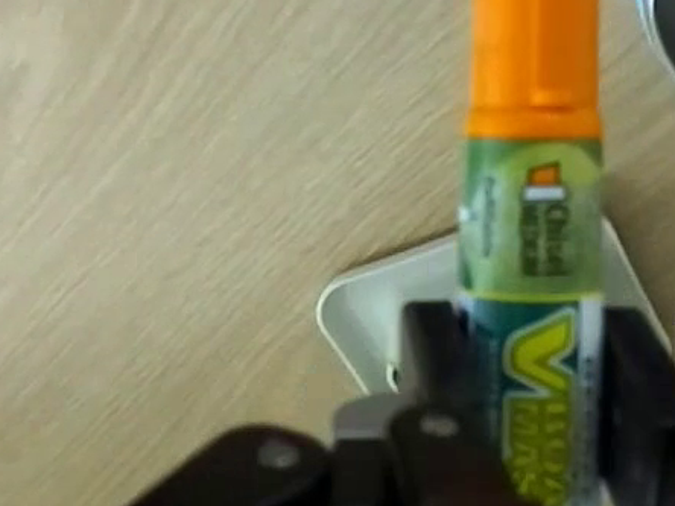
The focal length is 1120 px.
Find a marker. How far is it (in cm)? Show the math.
Location: (531, 192)
Endpoints: (459, 233), (601, 233)
Size in pixels = 601 - 459 = 142 px
Physical size ≈ 1.9 cm
Depth = focal length × physical size / size in pixels = 1120 × 1.9 / 142 = 15.0 cm
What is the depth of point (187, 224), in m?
0.51
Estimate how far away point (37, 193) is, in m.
0.51
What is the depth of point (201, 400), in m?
0.58
